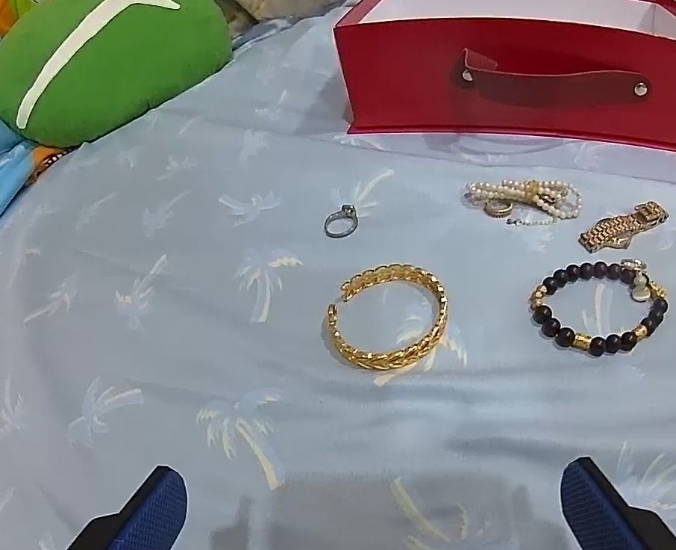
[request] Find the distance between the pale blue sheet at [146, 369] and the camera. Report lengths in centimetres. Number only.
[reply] 22.9
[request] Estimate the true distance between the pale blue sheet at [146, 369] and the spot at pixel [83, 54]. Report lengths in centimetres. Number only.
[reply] 49.5
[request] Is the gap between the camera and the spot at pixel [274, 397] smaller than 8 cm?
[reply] no
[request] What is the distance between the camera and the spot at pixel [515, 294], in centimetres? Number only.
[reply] 21.3
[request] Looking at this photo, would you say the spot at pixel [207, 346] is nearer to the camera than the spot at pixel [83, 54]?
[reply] yes
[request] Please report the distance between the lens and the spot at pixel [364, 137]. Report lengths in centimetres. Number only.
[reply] 35.5
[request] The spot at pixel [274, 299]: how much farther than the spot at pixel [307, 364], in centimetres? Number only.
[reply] 3.6
